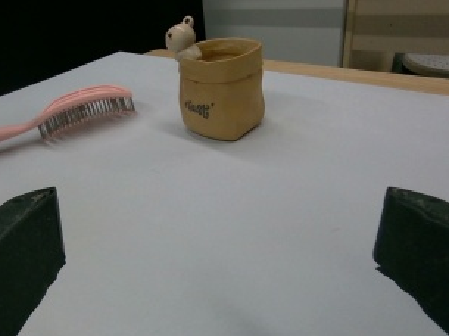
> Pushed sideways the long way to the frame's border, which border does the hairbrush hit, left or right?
right
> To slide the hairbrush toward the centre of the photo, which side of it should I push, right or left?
left
